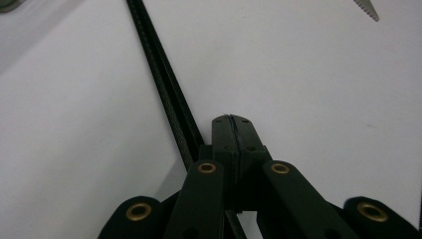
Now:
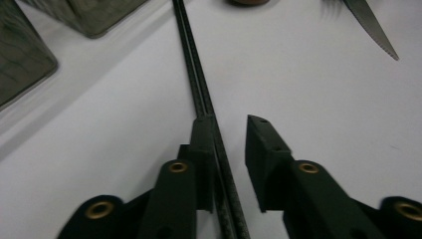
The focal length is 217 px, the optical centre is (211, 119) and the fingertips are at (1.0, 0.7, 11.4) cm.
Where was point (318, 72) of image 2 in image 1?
[287, 40]
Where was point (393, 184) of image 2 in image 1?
[367, 169]
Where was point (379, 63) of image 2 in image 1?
[357, 25]
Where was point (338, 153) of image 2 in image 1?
[308, 138]
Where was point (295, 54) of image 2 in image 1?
[259, 20]
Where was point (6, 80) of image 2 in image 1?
out of view
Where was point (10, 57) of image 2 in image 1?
out of view
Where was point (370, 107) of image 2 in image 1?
[345, 79]
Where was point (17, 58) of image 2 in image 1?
out of view
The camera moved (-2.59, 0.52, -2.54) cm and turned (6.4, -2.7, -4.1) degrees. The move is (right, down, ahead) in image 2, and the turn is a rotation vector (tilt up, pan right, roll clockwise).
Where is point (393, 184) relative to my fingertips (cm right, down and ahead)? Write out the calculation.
In image 1: (367, 169)
Lens distortion: small
Without the rotation = (367, 169) rotated by (-6.4, 2.7, 4.1) degrees = (384, 210)
Disparity in y = 210 - 184 = 26 px
Pixels from centre = 210 - 119 = 91 px
Depth = (focal length * move down - pixels from centre * move ahead) / disparity = (217 * 0.52 - 91 * (-2.54)) / 26 = (112.84 - (-231.14)) / 26 = 343.98 / 26 = 13.2 cm
Right of the camera = (x - centre x) * depth / focal length = (393 - 211) * 13.2 / 217 = 11.1 cm
Down from the camera = (y - centre y) * depth / focal length = (184 - 119) * 13.2 / 217 = 4.0 cm
Offset = (right, down, depth) - fingertips = (11.1, 4.0, 13.2) - (1.0, 0.7, 11.4) = (10.1, 3.3, 1.8) cm
Between the fingers? no
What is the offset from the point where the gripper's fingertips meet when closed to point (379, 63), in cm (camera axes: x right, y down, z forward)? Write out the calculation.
In image 1: (357, 25)
Lens distortion: small
Without the rotation = (357, 25) rotated by (-6.4, 2.7, 4.1) degrees = (372, 61)
Disparity in x = 372 - 379 = -7 px, too small to triangulate
Depth: about 18.5 cm
Right of the camera: about 14.6 cm
Down from the camera: about -4.9 cm
Offset = (right, down, depth) - fingertips = (14.6, -4.9, 18.5) - (1.0, 0.7, 11.4) = (13.6, -5.6, 7.1) cm
Between the fingers? no
